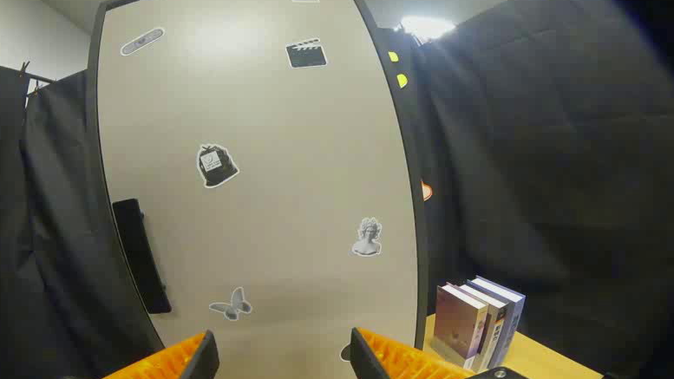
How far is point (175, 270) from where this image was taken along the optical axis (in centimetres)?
25.1

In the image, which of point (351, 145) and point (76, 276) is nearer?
point (351, 145)

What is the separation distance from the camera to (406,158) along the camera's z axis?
32.5 centimetres

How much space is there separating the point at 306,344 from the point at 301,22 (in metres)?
0.451

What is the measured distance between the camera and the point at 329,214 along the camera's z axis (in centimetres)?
30.1

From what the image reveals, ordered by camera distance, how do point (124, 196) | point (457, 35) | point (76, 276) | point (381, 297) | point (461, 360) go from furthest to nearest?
point (457, 35) → point (76, 276) → point (461, 360) → point (381, 297) → point (124, 196)

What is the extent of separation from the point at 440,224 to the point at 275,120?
933mm

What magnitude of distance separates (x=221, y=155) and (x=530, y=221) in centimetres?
101.7

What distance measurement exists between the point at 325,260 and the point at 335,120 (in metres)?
0.174

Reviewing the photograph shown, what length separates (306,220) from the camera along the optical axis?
294mm

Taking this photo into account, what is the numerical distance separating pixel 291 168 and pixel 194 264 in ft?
0.502

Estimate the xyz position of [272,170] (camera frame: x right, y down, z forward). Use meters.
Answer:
(-0.064, -0.023, 0.282)

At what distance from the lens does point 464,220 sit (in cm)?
103.9

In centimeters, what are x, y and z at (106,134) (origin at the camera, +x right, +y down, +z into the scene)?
(-24.1, -7.6, 22.6)

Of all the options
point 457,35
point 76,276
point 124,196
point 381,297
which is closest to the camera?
point 124,196

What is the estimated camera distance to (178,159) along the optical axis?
0.830 feet

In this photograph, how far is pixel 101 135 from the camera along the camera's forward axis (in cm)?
22.4

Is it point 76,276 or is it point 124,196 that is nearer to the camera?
point 124,196

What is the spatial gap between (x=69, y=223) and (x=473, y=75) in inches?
62.65

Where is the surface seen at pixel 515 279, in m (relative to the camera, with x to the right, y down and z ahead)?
(0.703, 0.361, 0.878)

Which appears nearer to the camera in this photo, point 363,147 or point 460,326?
point 363,147

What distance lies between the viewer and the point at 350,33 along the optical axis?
0.306 metres

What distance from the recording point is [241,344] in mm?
274
